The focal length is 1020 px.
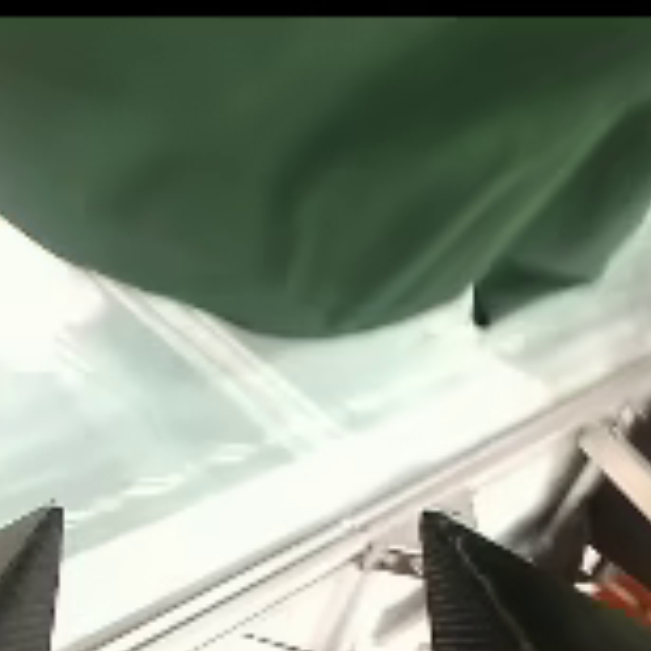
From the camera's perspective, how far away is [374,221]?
320mm

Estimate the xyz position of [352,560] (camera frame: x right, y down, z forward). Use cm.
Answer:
(1.3, 10.8, 46.5)

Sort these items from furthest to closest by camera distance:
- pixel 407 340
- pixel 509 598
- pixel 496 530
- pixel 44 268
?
pixel 496 530 → pixel 407 340 → pixel 44 268 → pixel 509 598

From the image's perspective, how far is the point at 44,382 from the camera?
251 millimetres

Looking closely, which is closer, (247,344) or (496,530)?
(247,344)

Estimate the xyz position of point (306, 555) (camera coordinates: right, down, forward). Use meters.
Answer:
(-0.008, 0.098, 0.428)

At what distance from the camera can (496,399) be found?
49.4cm

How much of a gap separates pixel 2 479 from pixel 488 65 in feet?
0.62

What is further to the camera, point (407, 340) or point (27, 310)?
point (407, 340)

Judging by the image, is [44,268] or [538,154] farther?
[538,154]

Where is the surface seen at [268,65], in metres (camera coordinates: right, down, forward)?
(-0.014, -0.063, 0.251)

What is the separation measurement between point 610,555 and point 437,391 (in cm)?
31.2

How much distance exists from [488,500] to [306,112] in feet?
1.16

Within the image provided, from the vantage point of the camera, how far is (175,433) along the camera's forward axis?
307 mm

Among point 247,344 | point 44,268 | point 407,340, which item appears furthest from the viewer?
point 407,340

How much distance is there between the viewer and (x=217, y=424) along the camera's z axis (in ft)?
1.06

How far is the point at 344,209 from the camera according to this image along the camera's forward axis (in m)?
0.30

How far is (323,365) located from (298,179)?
0.09 metres

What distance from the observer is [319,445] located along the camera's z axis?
38.3 cm

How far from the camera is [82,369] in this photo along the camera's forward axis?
0.26 metres

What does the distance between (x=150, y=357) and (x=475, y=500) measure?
0.32 m

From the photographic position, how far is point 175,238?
0.850 ft

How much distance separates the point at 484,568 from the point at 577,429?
0.51 m
